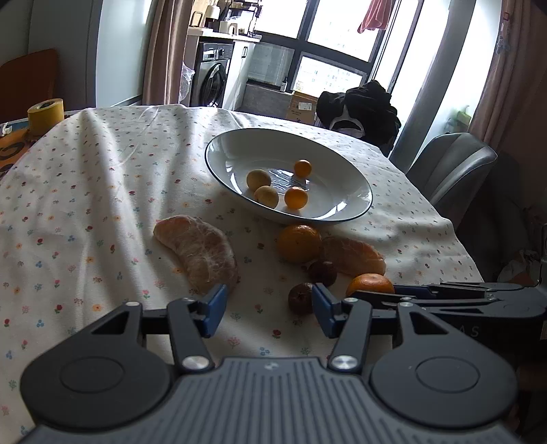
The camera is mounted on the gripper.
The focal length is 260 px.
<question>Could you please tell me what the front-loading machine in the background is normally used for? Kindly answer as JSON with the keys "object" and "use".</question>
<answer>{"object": "washing machine", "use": "washing clothes and other laundry"}</answer>
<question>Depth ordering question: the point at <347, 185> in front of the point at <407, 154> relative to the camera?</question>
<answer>Yes</answer>
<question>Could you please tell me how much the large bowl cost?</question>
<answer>Sorry, the photo can't show that.</answer>
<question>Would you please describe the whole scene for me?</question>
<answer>A table with a speckled white covering holds a large bowl with a few round items in it, and more rounded items lie on the table nearby. Black gripper parts reach in from the bottom and right of the view. Behind the table there are chairs, curtains, bright windows and a washing machine.</answer>
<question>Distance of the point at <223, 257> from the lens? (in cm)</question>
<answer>19.6</answer>
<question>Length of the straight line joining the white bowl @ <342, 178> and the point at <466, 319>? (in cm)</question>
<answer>27.3</answer>
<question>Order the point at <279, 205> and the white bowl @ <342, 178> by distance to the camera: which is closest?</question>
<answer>point at <279, 205></answer>
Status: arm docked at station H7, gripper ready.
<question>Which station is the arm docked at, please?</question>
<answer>Station H7.</answer>
